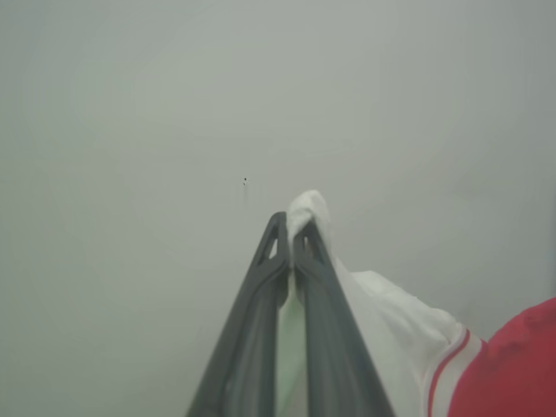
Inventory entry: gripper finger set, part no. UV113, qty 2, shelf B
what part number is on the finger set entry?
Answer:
The part number is UV113.
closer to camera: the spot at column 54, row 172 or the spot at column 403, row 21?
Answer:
spot at column 54, row 172
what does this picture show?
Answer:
Dark gripper fingers are pinching a piece of white fabric in front of a plain pale grey background.
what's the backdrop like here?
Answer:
A plain, pale grey surface
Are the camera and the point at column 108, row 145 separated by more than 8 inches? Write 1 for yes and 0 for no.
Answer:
1
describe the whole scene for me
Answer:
A dark two-fingered gripper comes up from the bottom of the frame and holds a bunched piece of white cloth. The cloth runs down to the lower right, where there is a red stripe and a larger red area. Everything else is a plain pale grey surface with a tiny dark mark on it.
